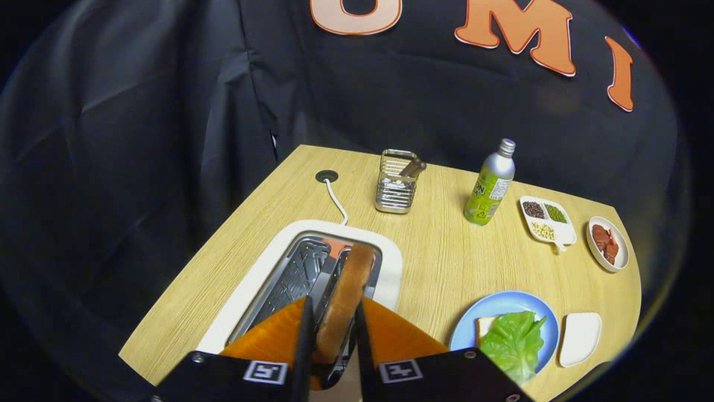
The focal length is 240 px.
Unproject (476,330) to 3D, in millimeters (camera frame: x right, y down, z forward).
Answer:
(173, 206, 267)

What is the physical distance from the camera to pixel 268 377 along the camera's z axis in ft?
0.176

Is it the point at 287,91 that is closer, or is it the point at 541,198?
the point at 541,198

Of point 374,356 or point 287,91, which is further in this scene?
point 287,91

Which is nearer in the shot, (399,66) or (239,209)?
(239,209)

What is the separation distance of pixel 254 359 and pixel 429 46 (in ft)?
2.395

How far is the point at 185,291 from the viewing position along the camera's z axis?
0.288 meters

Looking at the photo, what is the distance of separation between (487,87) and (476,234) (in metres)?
0.445

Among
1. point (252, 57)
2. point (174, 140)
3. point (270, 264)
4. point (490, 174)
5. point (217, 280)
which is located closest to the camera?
point (270, 264)

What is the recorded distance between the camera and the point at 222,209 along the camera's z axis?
2.553 ft

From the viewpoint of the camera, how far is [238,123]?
0.724 meters

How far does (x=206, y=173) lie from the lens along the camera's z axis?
2.257 feet

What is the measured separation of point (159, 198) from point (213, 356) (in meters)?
0.679

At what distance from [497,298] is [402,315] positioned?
154 millimetres

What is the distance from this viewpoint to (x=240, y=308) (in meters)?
0.149

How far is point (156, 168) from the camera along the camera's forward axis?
486 millimetres

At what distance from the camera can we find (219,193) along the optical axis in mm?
744

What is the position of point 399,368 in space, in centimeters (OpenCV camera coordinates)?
(1.6, 6.3, 6.2)

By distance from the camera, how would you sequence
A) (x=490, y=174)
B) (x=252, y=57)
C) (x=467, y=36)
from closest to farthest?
(x=490, y=174)
(x=467, y=36)
(x=252, y=57)

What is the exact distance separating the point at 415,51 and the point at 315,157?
45.0 cm

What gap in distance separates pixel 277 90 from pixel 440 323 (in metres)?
0.881

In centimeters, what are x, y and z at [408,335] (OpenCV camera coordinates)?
(2.5, 6.8, 9.2)

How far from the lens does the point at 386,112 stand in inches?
27.31
